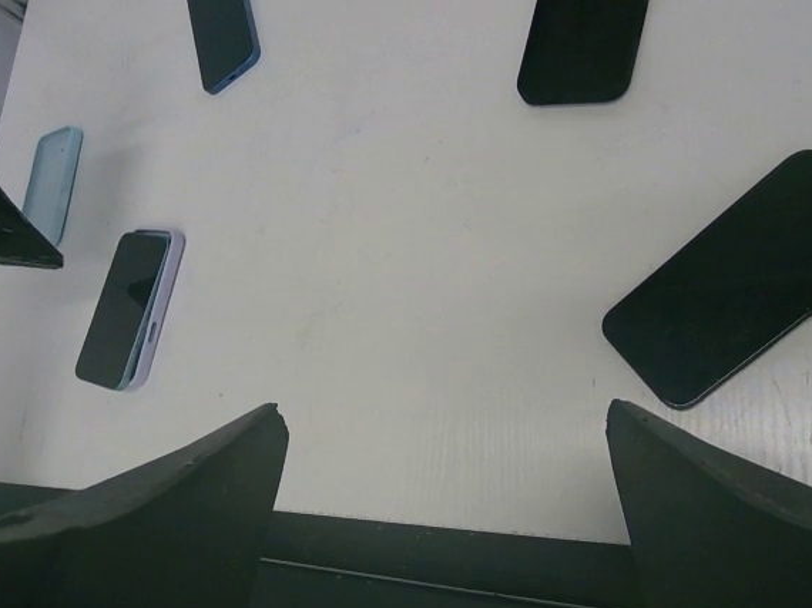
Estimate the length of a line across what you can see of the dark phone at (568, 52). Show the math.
Physical size ≈ 7.8 cm
Endpoints: (524, 52), (637, 52)
Size in the image = 637 - 524 = 113 px
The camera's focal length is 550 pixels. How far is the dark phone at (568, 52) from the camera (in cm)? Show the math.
Depth = focal length * physical size / size in the image = 550 * 7.8 / 113 = 38.0 cm
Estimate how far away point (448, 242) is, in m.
0.392
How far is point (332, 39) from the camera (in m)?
0.501
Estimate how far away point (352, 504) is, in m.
0.379
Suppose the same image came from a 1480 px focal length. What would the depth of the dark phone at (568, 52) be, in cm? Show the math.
Depth = focal length * physical size / size in the image = 1480 * 7.8 / 113 = 102.2 cm
